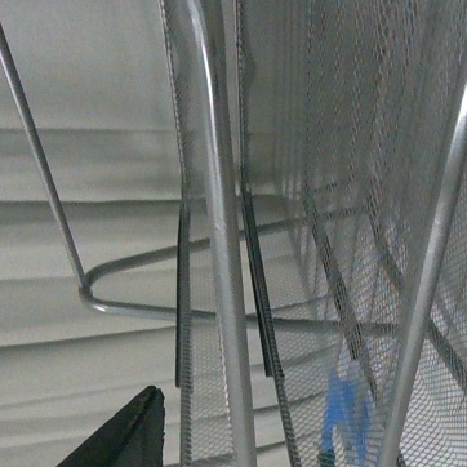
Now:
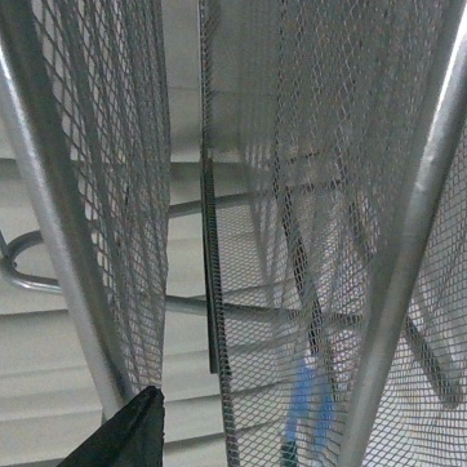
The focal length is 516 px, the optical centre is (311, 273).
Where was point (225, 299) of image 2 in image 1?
[273, 314]
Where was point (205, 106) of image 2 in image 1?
[245, 147]
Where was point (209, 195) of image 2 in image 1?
[251, 224]
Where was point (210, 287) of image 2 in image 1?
[260, 304]
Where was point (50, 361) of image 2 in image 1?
[109, 381]
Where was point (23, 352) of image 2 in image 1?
[86, 373]
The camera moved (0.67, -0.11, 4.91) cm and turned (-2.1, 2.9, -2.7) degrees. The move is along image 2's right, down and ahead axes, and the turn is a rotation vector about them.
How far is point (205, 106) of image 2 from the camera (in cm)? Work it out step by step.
In image 1: (245, 147)
Lens distortion: small
Without the rotation = (245, 147) rotated by (2.1, -2.9, 2.7) degrees = (224, 122)
Shift in x = 224 - 205 = 19 px
Pixels from centre = 224 - 311 = -87 px
Depth = (focal length * move right - pixels from centre * move ahead) / shift = (516 * 0.67 - (-87) * 4.91) / 19 = (345.72 - (-427.17)) / 19 = 772.89 / 19 = 40.7 cm
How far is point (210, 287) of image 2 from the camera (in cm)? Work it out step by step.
In image 1: (260, 304)
Lens distortion: small
Without the rotation = (260, 304) rotated by (2.1, -2.9, 2.7) degrees = (233, 282)
Shift in x = 233 - 210 = 23 px
Pixels from centre = 233 - 311 = -78 px
Depth = (focal length * move right - pixels from centre * move ahead) / shift = (516 * 0.67 - (-78) * 4.91) / 23 = (345.72 - (-382.98)) / 23 = 728.7 / 23 = 31.7 cm
